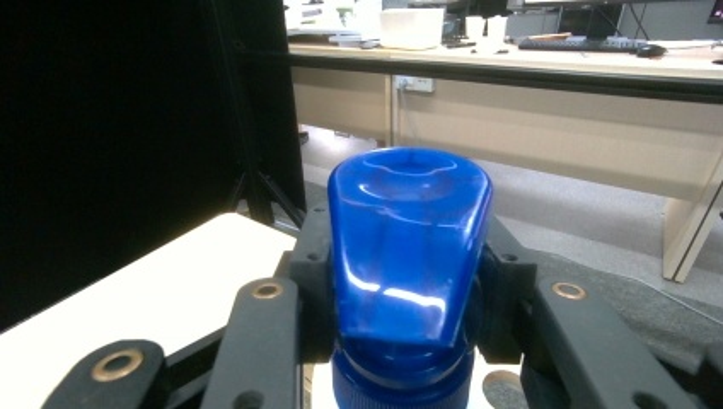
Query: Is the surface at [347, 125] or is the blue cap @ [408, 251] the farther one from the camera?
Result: The surface at [347, 125]
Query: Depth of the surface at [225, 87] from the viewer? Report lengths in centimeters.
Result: Around 140.7 centimeters
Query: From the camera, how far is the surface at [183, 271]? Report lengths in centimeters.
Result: Around 55.5 centimeters
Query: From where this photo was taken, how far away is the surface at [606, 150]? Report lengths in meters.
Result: Around 1.278 meters
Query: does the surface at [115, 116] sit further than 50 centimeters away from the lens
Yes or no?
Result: Yes
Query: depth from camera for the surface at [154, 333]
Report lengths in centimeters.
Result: Around 45.6 centimeters
